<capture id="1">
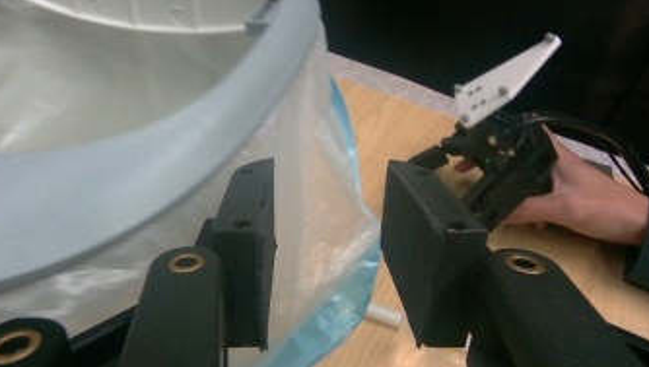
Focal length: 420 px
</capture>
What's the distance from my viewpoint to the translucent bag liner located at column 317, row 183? Roughly 16.6 cm.
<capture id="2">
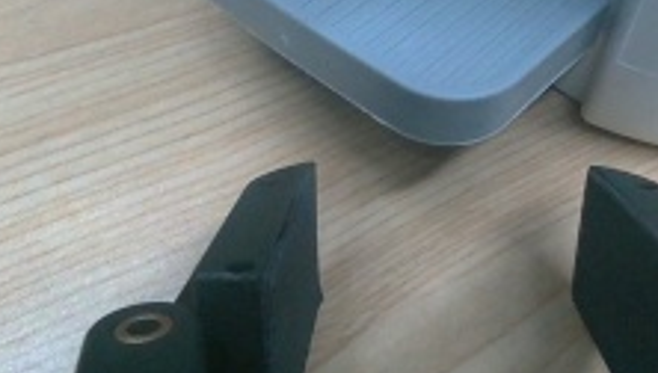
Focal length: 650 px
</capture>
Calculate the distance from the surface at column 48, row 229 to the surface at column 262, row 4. roughly 5.5 cm
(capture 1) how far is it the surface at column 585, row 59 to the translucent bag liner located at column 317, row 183 Around 122.8 cm.
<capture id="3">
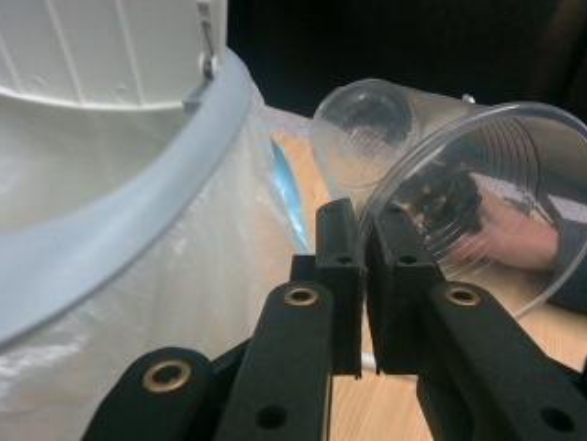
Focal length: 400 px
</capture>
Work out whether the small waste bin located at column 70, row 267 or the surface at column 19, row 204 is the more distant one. The surface at column 19, row 204 is the farther one.
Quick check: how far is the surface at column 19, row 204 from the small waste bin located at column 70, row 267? Straight line: 20.9 cm.
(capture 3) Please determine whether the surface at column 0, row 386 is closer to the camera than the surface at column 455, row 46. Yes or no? Yes
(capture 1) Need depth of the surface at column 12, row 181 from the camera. I'd estimate 8.0 cm.
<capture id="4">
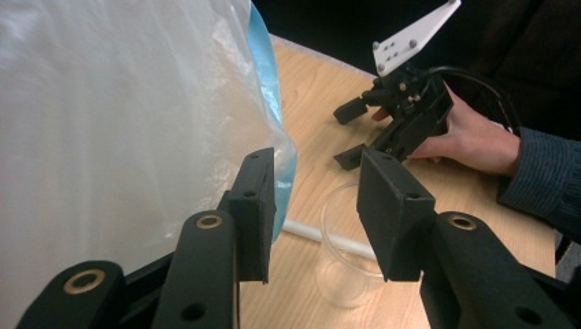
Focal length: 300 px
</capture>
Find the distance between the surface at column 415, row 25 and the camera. 27.9 cm from the camera.
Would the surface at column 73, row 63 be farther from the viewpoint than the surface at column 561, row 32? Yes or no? No
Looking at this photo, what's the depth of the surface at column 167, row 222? That's 9.7 cm.
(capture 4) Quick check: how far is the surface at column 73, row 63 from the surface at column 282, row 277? About 23.7 cm, straight-line.
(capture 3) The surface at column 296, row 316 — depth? Close to 6.7 cm.
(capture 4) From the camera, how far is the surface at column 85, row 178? Maybe 7.0 cm.
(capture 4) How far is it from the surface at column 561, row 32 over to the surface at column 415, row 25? Somewhere around 99.4 cm.
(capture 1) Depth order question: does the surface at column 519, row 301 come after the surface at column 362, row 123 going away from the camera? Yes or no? No
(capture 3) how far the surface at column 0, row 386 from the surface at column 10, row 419 Somewhere around 0.9 cm.
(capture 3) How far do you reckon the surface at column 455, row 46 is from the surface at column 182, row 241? ~124.8 cm
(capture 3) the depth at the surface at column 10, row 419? Close to 8.7 cm.
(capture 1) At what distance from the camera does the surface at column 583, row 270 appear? About 38.9 cm from the camera.
